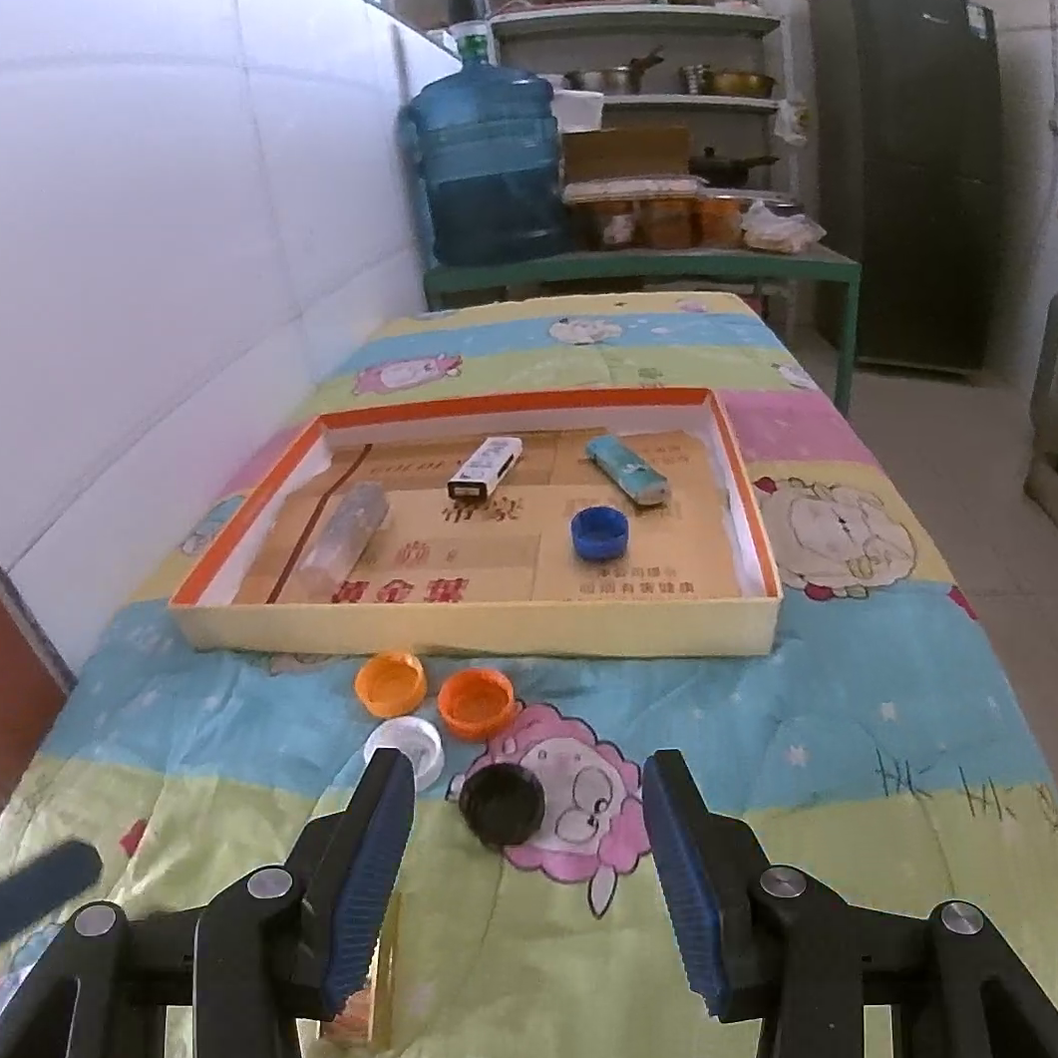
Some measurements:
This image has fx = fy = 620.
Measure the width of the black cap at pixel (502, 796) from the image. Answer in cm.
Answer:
3.0 cm
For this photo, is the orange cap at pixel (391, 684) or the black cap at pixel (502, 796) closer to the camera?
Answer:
the black cap
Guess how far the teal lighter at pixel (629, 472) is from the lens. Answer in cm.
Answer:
35.5 cm
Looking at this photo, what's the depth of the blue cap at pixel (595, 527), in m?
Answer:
0.329 m
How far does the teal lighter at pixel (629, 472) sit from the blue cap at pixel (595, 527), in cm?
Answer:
5.1 cm
